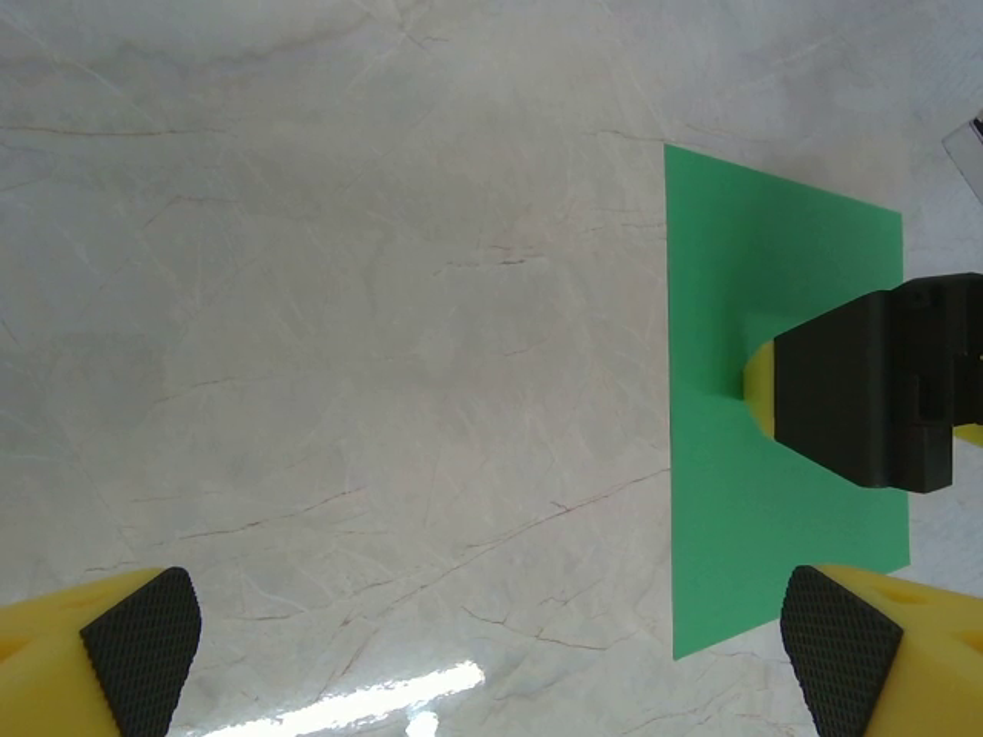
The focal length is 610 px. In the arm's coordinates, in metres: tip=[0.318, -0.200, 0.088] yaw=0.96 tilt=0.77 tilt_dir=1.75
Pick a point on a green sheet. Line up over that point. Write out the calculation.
Green sheet: pixel (770, 252)
Where the gripper would land: (326, 527)
Error right in the picture ≈ 0.190 m
Error up in the picture ≈ 0.095 m
Picture right, in the arm's axes = (cos(yaw), sin(yaw)) = (cos(0.96), sin(0.96)) = (0.574, 0.819)
Picture up, in the arm's axes = (-sin(yaw), cos(yaw)) = (-0.819, 0.574)
Move = error right × picture right + error up × picture up = 0.190 × (0.574, 0.819) + 0.095 × (-0.819, 0.574) = (0.031, 0.210) m
New position = tip + move = (0.318, -0.200) + (0.031, 0.210) = (0.349, 0.010) m
Distance to move = √(0.031² + 0.210²) = 0.212 m
Lined up before moving (within 0.02 m)? 0.212 ≥ 0.02, so no
